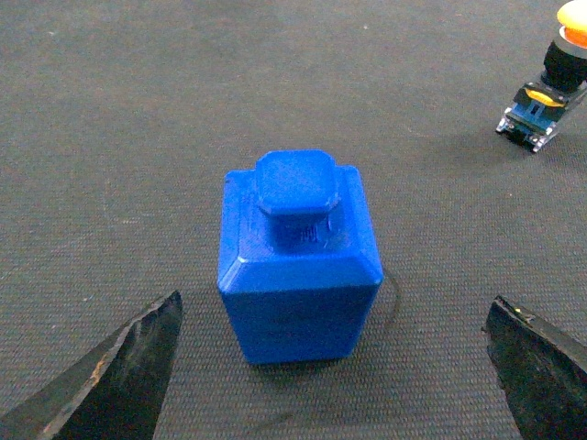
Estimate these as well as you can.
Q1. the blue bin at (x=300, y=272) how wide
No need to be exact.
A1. about 4 cm

